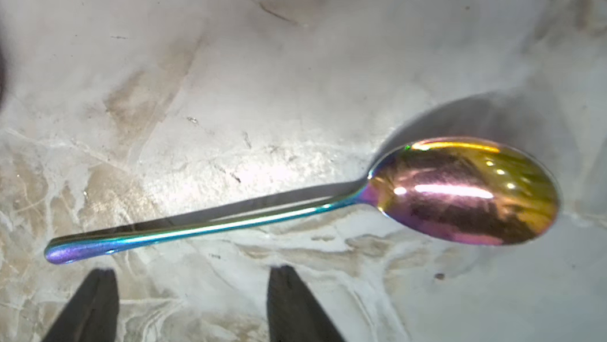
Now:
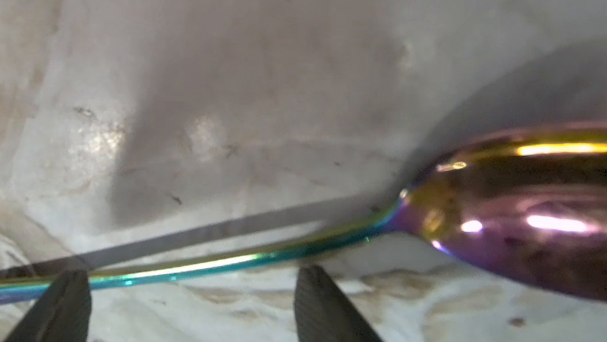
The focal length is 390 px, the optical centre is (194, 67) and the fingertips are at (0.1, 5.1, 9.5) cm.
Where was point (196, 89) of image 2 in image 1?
[258, 111]
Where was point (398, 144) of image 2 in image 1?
[364, 150]
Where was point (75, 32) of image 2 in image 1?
[197, 75]
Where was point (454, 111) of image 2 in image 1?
[393, 132]
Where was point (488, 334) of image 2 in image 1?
[424, 286]
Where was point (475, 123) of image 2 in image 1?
[403, 139]
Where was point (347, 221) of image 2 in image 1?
[337, 198]
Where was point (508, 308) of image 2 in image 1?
[433, 265]
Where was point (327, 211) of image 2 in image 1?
[326, 191]
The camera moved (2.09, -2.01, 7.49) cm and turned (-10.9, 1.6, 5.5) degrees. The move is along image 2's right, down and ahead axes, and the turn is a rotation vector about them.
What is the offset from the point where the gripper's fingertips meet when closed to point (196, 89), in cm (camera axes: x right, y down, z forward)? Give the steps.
In image 1: (258, 111)
Lens distortion: small
Corrected for the turn = (258, 111) rotated by (10.9, -1.6, -5.5) degrees = (247, 31)
Parallax in y = 31 − 89 = -58 px
Pixels from centre = 31 − 67 = -36 px
Depth = (focal length × move down − pixels from centre × move ahead) ÷ parallax = (390 × (-2.01) − (-36) × 7.49) ÷ (-58) = (-783.9 − (-269.64)) ÷ (-58) = -514.26 ÷ (-58) = 8.9 cm
Right of the camera = (x − centre x) × depth ÷ focal length = (196 − 194) × 8.9 ÷ 390 = 0.0 cm
Down from the camera = (y − centre y) × depth ÷ focal length = (89 − 67) × 8.9 ÷ 390 = 0.5 cm
Offset = (right, down, depth) − fingertips = (0.0, 0.5, 8.9) − (0.1, 5.1, 9.5) = (-0.1, -4.6, -0.6) cm
Between the fingers? no
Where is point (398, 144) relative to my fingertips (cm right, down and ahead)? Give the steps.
In image 1: (364, 150)
Lens distortion: small
Corrected for the turn = (364, 150) rotated by (10.9, -1.6, -5.5) degrees = (352, 59)
Parallax in y = 59 − 144 = -85 px
Pixels from centre = 59 − 67 = -8 px
Depth = (focal length × move down − pixels from centre × move ahead) ÷ parallax = (390 × (-2.01) − (-8) × 7.49) ÷ (-85) = (-783.9 − (-59.92)) ÷ (-85) = -723.98 ÷ (-85) = 8.5 cm
Right of the camera = (x − centre x) × depth ÷ focal length = (398 − 194) × 8.5 ÷ 390 = 4.4 cm
Down from the camera = (y − centre y) × depth ÷ focal length = (144 − 67) × 8.5 ÷ 390 = 1.7 cm
Offset = (right, down, depth) − fingertips = (4.4, 1.7, 8.5) − (0.1, 5.1, 9.5) = (4.3, -3.4, -1.0) cm
Between the fingers? no
